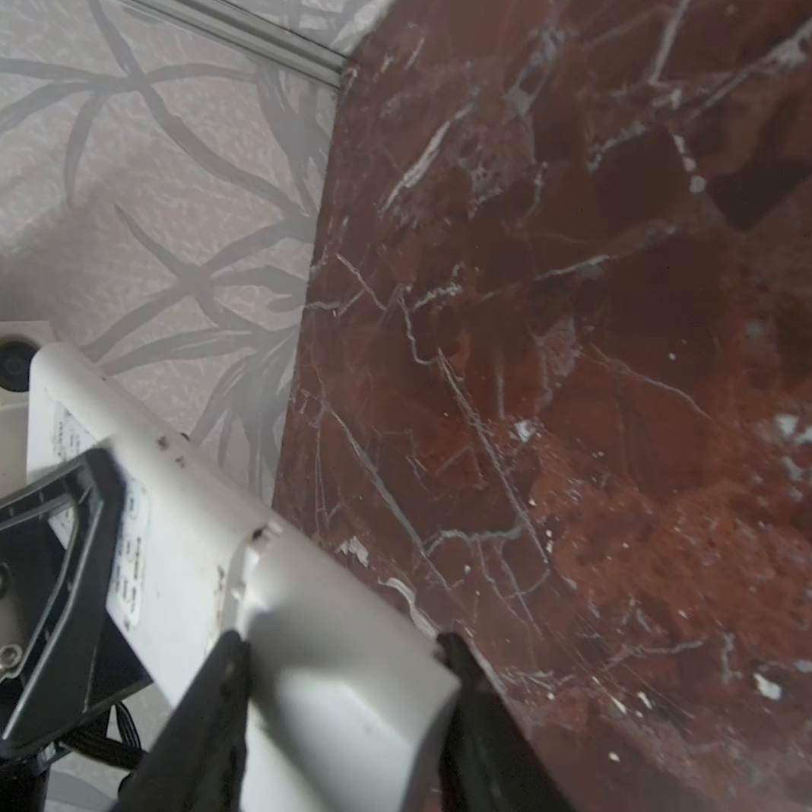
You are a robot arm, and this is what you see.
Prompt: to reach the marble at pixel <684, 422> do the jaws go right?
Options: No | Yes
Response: Yes

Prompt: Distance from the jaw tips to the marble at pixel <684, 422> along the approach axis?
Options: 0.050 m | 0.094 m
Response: 0.094 m

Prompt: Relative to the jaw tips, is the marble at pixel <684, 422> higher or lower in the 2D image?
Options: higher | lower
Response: higher

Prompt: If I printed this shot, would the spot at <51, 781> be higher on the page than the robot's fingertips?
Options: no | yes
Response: no

